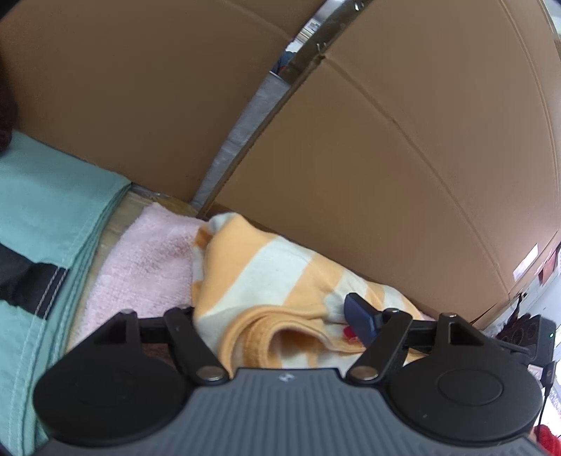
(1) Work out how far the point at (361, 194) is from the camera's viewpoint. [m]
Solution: I'd estimate 0.23 m.
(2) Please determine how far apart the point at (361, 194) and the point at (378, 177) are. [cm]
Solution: Approximately 2 cm.
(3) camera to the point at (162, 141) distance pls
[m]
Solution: It's 0.18 m away.
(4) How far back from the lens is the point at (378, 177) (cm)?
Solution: The point at (378, 177) sits about 22 cm away.
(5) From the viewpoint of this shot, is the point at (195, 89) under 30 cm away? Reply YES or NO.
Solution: YES
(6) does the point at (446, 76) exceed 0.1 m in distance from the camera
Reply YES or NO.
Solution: YES
